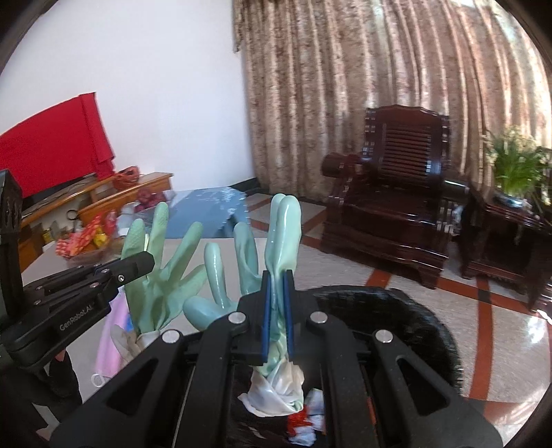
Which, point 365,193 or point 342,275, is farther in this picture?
point 365,193

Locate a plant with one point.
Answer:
[514, 169]

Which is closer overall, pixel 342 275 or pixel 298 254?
pixel 342 275

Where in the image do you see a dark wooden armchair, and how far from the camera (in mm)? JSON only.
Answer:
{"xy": [400, 193], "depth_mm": 1292}

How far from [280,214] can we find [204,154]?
89.08 inches

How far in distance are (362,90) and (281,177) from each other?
1304 millimetres

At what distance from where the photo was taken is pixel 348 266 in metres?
1.185

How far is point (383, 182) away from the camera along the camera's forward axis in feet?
4.701

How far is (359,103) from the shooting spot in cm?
148.8

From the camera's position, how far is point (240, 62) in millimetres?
2055

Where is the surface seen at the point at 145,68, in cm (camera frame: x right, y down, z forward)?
(-124.1, -148.5, 128.1)

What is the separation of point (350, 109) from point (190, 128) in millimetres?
1568

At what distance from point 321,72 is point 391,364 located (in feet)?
7.021

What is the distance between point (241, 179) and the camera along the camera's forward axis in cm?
260.3

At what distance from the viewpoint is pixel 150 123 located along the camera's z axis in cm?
154.4

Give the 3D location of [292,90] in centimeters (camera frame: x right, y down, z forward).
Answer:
(15.4, -137.0, 181.7)

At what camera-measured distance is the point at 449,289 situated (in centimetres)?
84.3

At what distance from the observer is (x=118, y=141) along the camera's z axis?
53.11 inches

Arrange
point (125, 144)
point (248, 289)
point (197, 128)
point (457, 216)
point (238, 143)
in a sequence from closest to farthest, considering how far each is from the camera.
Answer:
point (248, 289)
point (457, 216)
point (125, 144)
point (197, 128)
point (238, 143)

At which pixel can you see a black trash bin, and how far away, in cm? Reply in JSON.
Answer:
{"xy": [407, 324], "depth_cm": 26.1}
